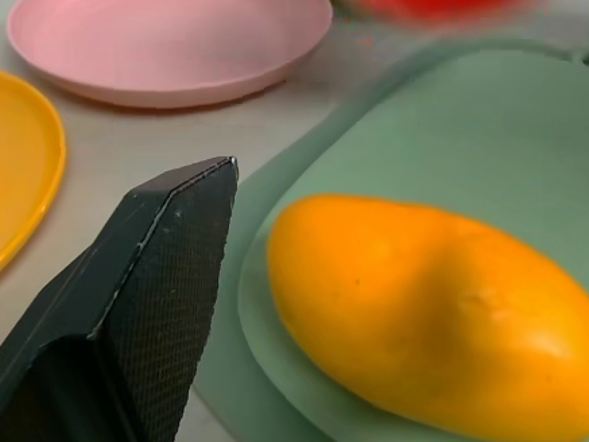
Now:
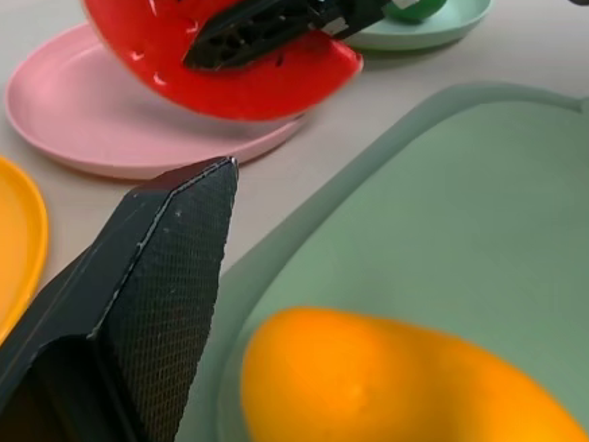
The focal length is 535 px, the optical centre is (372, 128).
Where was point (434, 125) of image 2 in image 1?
[432, 67]
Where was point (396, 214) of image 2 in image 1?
[400, 140]
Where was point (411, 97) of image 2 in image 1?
[409, 43]
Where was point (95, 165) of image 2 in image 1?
[105, 87]
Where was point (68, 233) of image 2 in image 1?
[80, 149]
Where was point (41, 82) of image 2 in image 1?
[43, 16]
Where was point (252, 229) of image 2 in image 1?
[262, 150]
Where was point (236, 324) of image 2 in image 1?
[252, 227]
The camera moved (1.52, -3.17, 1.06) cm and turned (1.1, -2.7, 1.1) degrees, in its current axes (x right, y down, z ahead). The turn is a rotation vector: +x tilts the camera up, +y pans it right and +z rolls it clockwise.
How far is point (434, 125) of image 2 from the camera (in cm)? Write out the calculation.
Match in image 1: (432, 67)
Lens distortion: small
Without the rotation = (432, 67) rotated by (-1.1, 2.7, -1.1) degrees = (456, 76)
Parallax in y = 76 − 125 = -49 px
Pixels from centre = 76 − 128 = -52 px
Depth = (focal length × move down − pixels from centre × move ahead) / parallax = (535 × (-3.17) − (-52) × 1.06) / (-49) = (-1695.95 − (-55.12)) / (-49) = -1640.83 / (-49) = 33.5 cm
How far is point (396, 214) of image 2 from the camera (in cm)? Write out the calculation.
Match in image 1: (400, 140)
Lens distortion: small
Without the rotation = (400, 140) rotated by (-1.1, 2.7, -1.1) degrees = (426, 150)
Parallax in y = 150 − 214 = -64 px
Pixels from centre = 150 − 128 = 22 px
Depth = (focal length × move down − pixels from centre × move ahead) / parallax = (535 × (-3.17) − 22 × 1.06) / (-64) = (-1695.95 − 23.32) / (-64) = -1719.27 / (-64) = 26.9 cm
